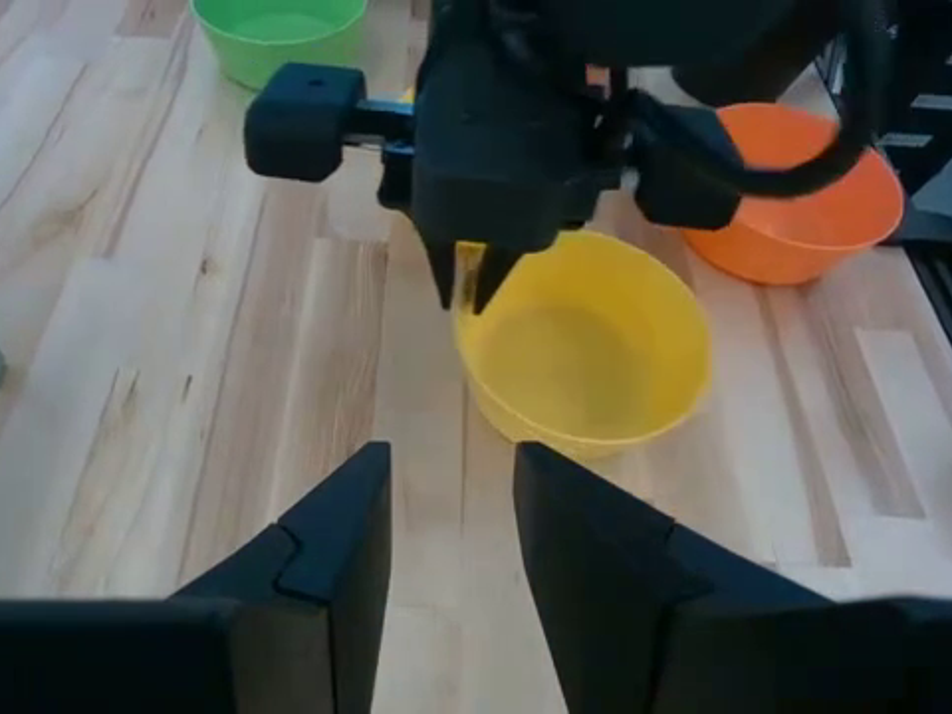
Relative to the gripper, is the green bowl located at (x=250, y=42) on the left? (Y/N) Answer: Y
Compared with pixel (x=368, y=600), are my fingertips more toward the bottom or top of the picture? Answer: top
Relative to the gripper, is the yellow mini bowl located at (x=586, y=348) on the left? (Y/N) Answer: N
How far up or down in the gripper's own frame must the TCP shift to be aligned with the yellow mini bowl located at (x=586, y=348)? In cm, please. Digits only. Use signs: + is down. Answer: 5.4
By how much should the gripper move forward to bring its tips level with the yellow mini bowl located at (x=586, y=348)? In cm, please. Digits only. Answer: 22.8
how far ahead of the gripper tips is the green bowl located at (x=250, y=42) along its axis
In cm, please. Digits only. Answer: 35.7
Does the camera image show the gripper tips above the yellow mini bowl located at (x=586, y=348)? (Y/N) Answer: N
